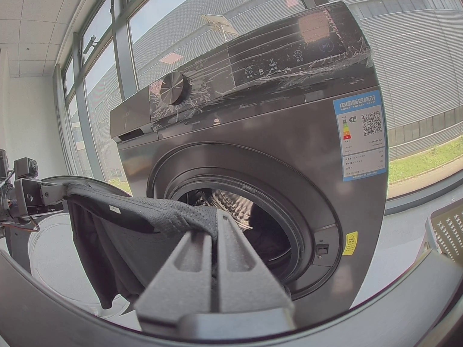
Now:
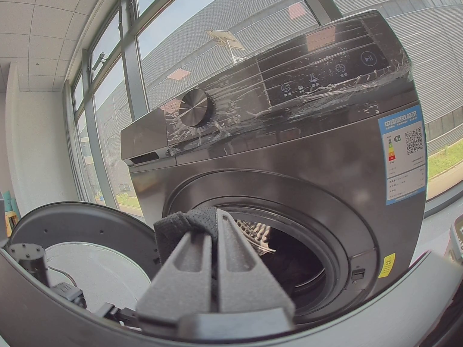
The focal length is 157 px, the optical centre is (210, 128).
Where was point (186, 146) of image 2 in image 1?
[166, 122]
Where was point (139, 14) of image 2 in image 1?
out of view
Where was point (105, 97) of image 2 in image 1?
[96, 81]
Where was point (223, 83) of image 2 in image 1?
[198, 66]
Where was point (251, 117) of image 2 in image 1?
[219, 96]
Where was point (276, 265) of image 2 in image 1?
[252, 240]
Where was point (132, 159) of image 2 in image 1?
[120, 137]
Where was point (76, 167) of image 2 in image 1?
[68, 152]
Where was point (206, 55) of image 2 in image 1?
[196, 40]
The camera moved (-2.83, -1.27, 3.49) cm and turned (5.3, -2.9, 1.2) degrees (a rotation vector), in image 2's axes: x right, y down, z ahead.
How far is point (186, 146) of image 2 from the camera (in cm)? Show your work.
In image 1: (166, 122)
Lens distortion: small
Corrected for the turn = (166, 122) rotated by (-5.3, 2.9, -1.2) degrees = (174, 137)
Disparity in x = 174 - 186 = -12 px
Pixels from centre = 174 - 210 = -36 px
Depth = (focal length × move right - pixels from centre × move ahead) / disparity = (157 × (-2.83) - (-36) × 3.49) / (-12) = (-444.31 - (-125.64)) / (-12) = -318.67 / (-12) = 26.6 cm
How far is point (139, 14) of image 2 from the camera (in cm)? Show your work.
In image 1: out of view, so can't triangulate
Estimated depth ≈ 138.1 cm
